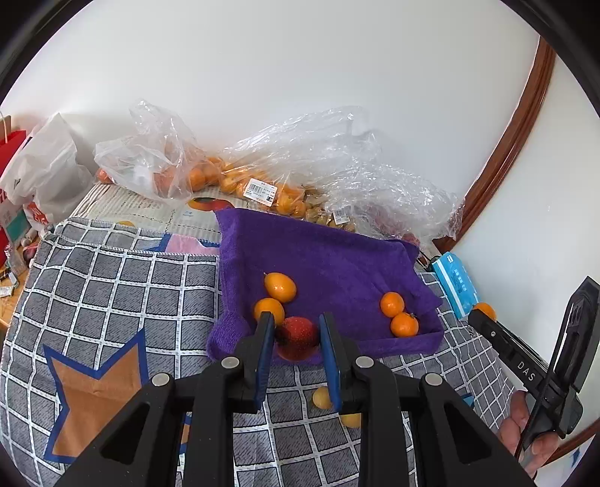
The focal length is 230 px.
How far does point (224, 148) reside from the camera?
1.313 feet

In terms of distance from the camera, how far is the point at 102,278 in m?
0.196

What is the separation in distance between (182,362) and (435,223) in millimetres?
607

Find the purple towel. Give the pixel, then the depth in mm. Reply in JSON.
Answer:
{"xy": [329, 262], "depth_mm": 360}

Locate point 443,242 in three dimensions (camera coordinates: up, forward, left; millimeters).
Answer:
(61, 674, -507)

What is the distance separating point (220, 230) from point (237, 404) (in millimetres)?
291

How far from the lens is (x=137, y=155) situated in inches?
8.19

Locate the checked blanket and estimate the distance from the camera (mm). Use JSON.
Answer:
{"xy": [113, 284], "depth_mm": 199}

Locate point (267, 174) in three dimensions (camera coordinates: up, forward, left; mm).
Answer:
(152, 386, 50)

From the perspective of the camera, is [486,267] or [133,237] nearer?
[133,237]

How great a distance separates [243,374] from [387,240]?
431mm

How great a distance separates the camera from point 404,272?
1.316 feet

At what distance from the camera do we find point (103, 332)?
161mm

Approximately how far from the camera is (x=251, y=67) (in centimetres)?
30.3

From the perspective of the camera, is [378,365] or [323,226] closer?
[378,365]

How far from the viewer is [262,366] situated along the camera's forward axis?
0.080 metres

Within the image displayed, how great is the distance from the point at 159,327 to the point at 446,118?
689 mm

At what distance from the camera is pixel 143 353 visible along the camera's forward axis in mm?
169
